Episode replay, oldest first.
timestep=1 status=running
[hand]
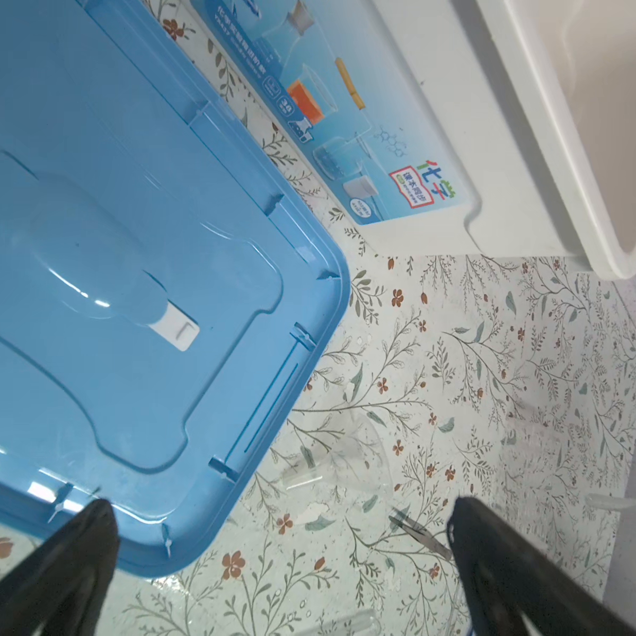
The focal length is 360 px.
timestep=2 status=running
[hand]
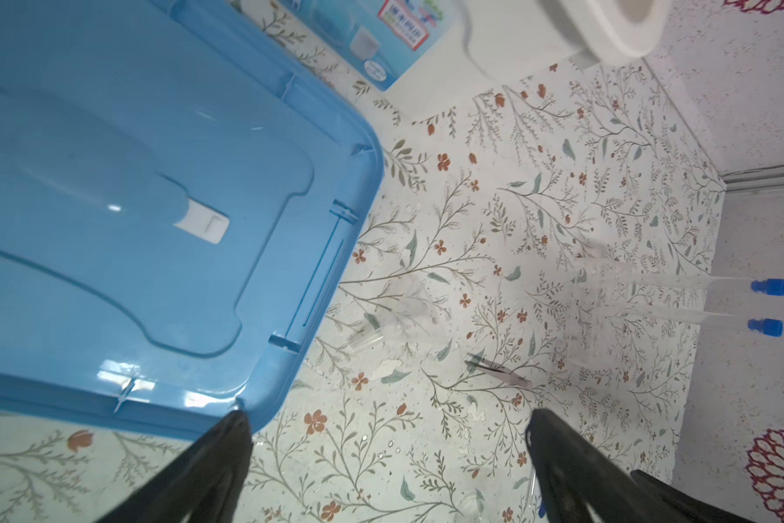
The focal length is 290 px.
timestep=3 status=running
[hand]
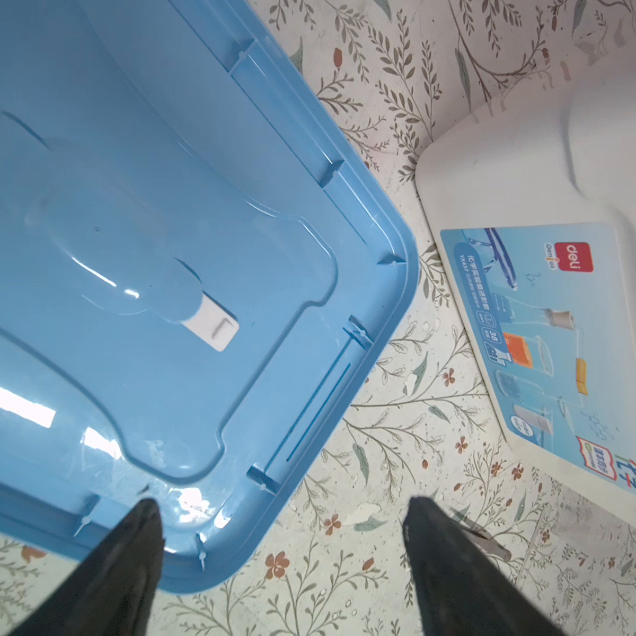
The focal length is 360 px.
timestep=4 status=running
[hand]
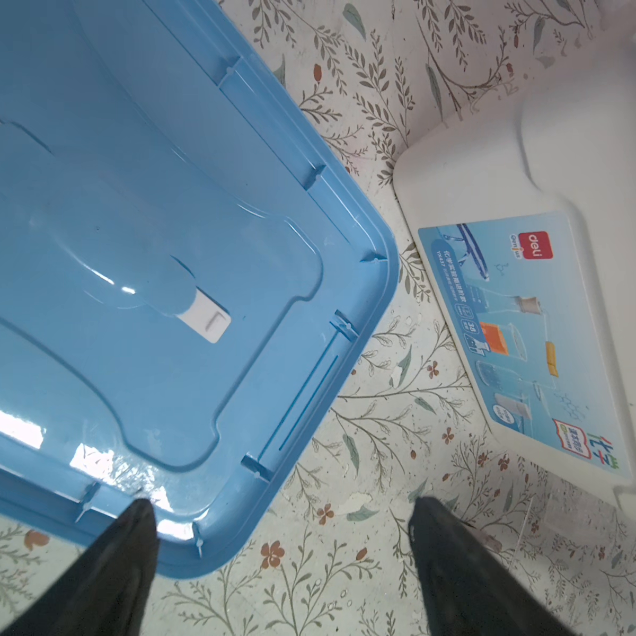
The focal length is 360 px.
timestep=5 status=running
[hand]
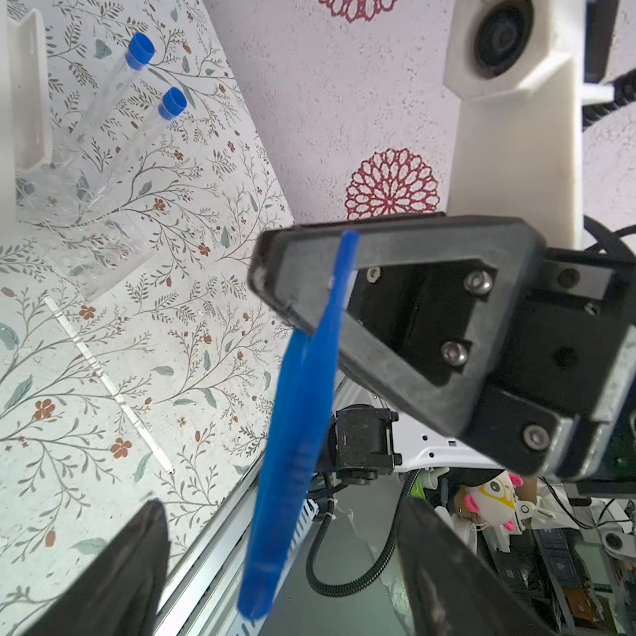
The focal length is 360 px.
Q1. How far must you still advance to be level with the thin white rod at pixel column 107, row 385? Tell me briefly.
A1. 214 mm in the pointing direction.

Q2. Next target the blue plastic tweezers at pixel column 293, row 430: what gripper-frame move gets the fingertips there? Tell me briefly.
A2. Approximately 2 mm right, 25 mm up and 5 mm forward.

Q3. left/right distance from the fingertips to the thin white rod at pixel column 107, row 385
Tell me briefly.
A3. Approximately 166 mm left.

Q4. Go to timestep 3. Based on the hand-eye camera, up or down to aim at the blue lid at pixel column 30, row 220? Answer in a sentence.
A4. Shift up.

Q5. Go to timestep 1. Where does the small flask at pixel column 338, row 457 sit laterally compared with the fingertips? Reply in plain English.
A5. 46 mm right to line up with the small flask at pixel column 338, row 457.

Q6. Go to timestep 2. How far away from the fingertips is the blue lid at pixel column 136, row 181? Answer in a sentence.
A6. I'd put it at 202 mm.

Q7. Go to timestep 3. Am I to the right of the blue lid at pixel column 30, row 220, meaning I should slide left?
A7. yes

